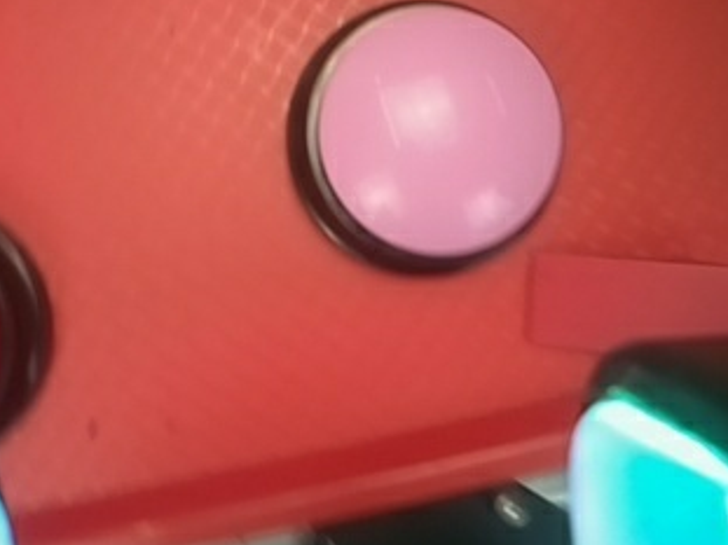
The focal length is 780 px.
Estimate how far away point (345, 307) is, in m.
0.256
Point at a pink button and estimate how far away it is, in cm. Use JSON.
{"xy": [434, 118], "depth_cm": 22.8}
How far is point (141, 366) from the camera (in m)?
0.254
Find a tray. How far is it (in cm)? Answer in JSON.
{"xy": [85, 83], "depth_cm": 25.8}
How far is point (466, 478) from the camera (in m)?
0.241
